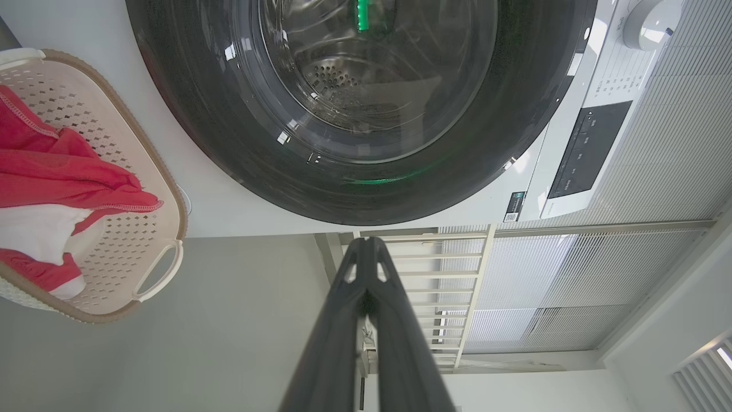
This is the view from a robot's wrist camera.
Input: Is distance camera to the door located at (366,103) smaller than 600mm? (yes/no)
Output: yes
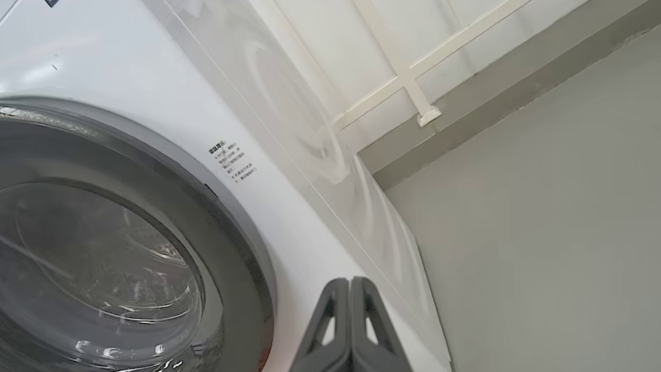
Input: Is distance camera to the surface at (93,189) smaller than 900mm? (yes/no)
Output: yes
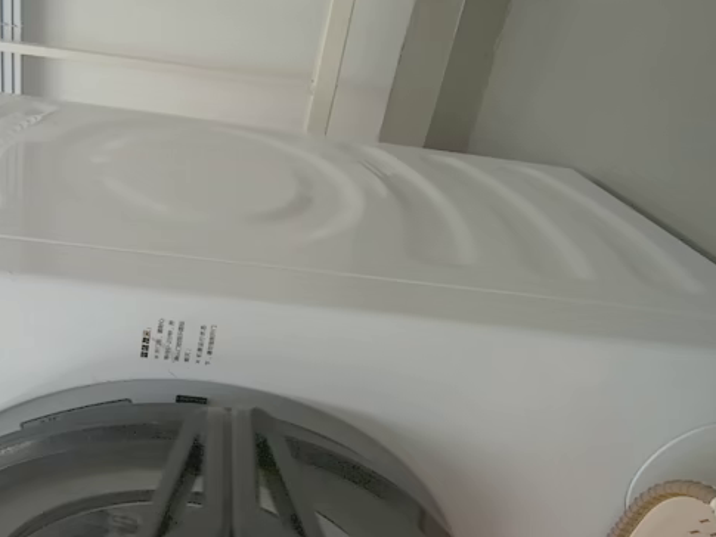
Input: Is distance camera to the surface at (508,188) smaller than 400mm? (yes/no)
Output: no
